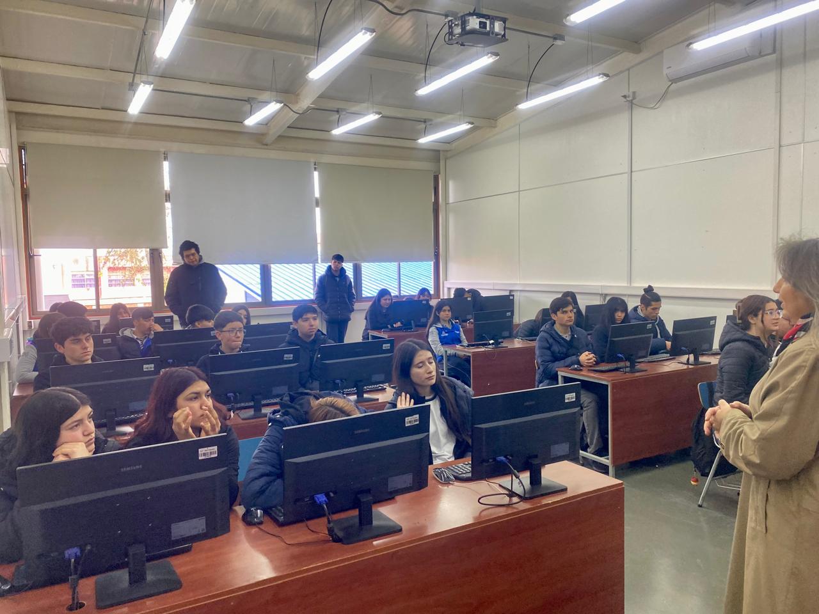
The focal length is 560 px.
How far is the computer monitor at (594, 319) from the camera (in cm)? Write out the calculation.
Edge pixels: (595, 304), (591, 331)
True size: about 31.1 cm
Size in the image = sqrt((595 - 591)^2 + (331 - 304)^2) = 27 px
Depth = focal length * true size / size in the image = 560 * 31.1 / 27 = 645.0 cm
